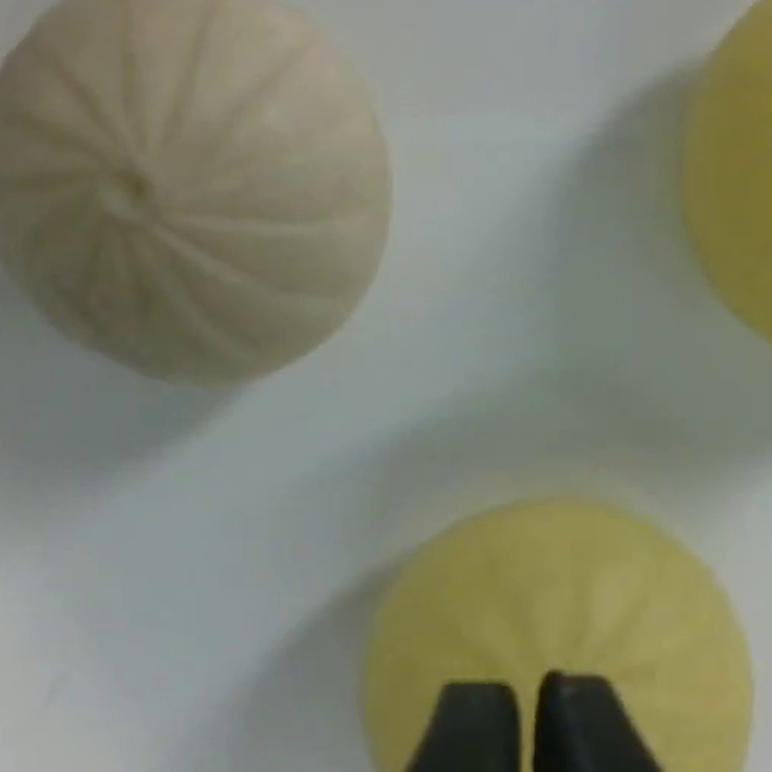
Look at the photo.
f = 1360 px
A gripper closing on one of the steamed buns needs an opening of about 5 centimetres.
